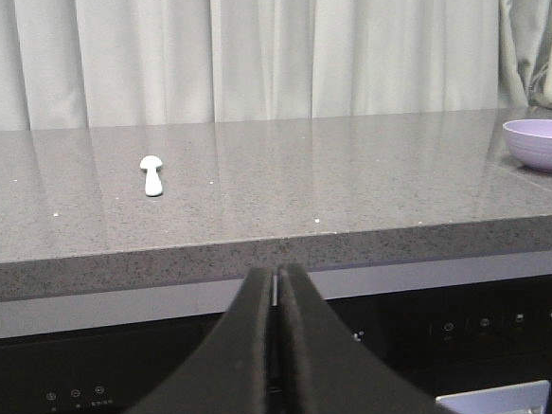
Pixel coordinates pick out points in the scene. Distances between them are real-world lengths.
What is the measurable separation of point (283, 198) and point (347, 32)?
23.36 inches

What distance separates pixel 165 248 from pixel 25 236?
0.505ft

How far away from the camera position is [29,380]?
49.1 cm

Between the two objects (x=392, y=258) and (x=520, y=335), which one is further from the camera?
(x=520, y=335)

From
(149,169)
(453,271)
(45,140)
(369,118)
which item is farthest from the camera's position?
(369,118)

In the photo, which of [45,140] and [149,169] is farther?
[45,140]

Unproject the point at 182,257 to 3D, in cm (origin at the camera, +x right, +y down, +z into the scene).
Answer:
(-9.2, 4.9, 46.6)

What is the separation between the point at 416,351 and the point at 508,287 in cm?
13.3

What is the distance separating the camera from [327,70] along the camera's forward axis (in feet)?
3.406

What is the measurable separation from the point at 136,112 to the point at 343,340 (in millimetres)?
1022

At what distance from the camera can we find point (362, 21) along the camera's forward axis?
1027 mm

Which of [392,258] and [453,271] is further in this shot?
[453,271]

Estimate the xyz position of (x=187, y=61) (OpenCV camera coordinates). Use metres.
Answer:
(-0.188, -0.311, 0.987)

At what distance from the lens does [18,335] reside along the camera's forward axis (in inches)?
18.53

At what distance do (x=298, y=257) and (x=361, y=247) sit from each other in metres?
0.067

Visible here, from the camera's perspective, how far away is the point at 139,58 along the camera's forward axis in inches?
38.05

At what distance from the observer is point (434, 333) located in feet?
1.877

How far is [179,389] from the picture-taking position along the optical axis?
0.228 ft

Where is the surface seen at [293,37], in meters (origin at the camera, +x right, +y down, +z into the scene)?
(0.039, -0.368, 1.001)

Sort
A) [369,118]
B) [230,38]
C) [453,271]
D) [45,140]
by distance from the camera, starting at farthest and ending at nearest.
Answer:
[369,118]
[230,38]
[45,140]
[453,271]

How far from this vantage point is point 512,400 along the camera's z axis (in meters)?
0.636

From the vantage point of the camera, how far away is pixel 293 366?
9.1cm

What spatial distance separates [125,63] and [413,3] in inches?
25.25
